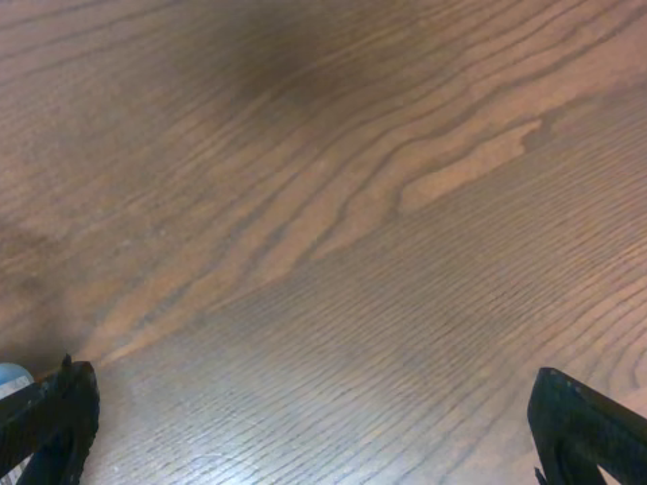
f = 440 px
Q1. How far does the camera sit from the point at x=170, y=154, in inches? Tell me briefly.
A1. Roughly 11.5 in.

Q2. How far does the camera sit from the point at x=46, y=187, in inches? Tell me briefly.
A2. Roughly 11.1 in.

Q3. How far does the camera sit from the point at x=612, y=84, in inches? Tell me briefly.
A3. Roughly 12.9 in.

Q4. How far does the camera sit from the point at x=374, y=266, in inches? Tell me briefly.
A4. Roughly 11.8 in.

Q5. How far does the camera sit from the point at x=329, y=441, in inches? Tell me briefly.
A5. Roughly 11.3 in.

Q6. How far does the camera sit from the point at x=113, y=399, in inches? Tell me briefly.
A6. Roughly 10.8 in.

Q7. Find the depth of the point at x=525, y=42. [inches] Tell me briefly.
A7. Its depth is about 12.7 in.

